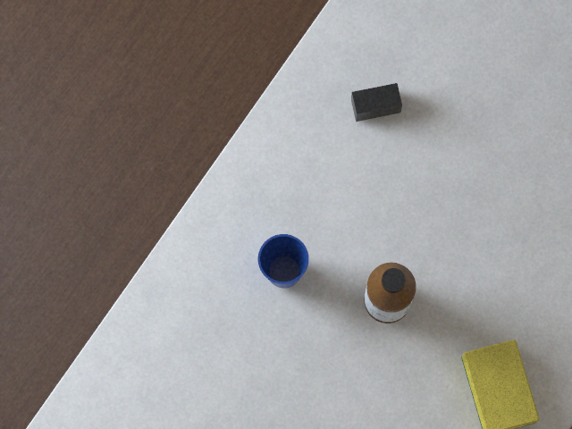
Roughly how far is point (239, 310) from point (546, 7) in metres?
0.615

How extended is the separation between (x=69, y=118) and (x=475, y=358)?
1.097 meters

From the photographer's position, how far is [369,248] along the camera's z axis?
2.039m

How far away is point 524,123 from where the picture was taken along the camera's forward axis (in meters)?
2.077

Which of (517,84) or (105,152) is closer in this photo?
(517,84)

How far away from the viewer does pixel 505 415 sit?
1.952m

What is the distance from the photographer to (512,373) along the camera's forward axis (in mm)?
1965

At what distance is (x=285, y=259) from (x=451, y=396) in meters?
0.290

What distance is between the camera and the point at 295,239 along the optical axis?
195.7cm

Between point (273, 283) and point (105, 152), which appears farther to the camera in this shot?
point (105, 152)

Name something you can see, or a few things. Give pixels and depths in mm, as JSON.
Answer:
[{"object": "bottle", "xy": [390, 292], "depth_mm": 1885}, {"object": "cup", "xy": [283, 260], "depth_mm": 2033}]

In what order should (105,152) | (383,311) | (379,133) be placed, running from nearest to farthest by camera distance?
(383,311), (379,133), (105,152)

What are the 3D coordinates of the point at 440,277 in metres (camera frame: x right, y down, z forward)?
(0.210, 0.086, 2.028)

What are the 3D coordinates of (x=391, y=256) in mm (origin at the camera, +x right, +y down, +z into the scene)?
(145, 57, 2036)

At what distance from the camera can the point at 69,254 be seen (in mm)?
2709

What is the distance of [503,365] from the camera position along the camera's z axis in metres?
1.967

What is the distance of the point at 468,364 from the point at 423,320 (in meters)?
0.091

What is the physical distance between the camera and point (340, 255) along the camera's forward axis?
2037 millimetres
